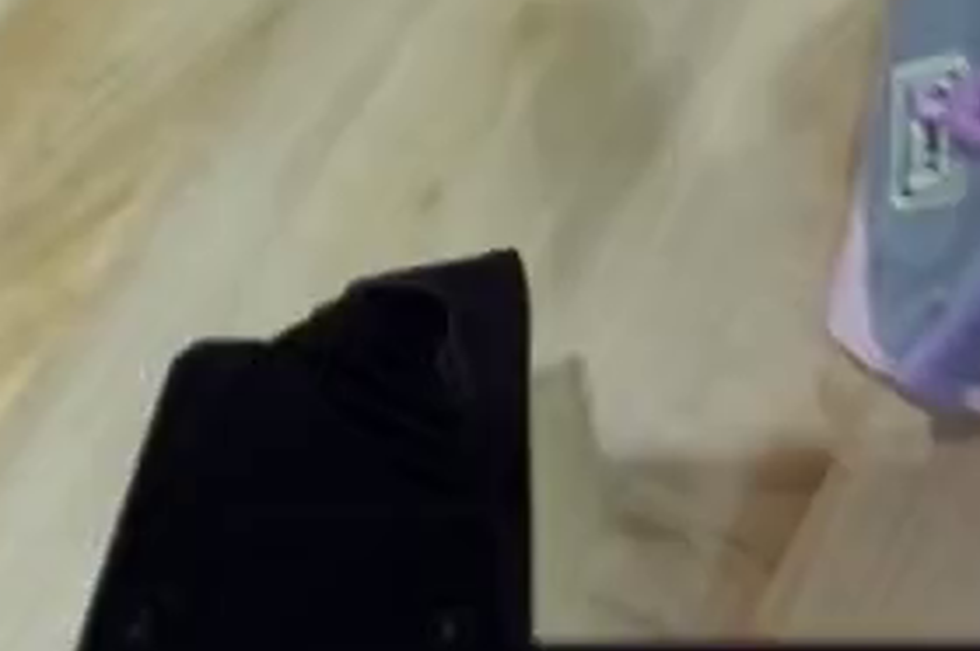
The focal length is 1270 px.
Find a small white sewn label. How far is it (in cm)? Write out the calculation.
Position in the image: (925, 159)
Endpoints: (929, 57), (929, 208)
Span in the image = 208 - 57 = 151 px
Actual span ≈ 4.1 cm
Depth = focal length · actual span / span in the image = 1270 · 4.1 / 151 = 34.5 cm
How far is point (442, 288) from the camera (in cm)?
17.6
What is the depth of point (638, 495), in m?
0.365
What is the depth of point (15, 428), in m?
0.399
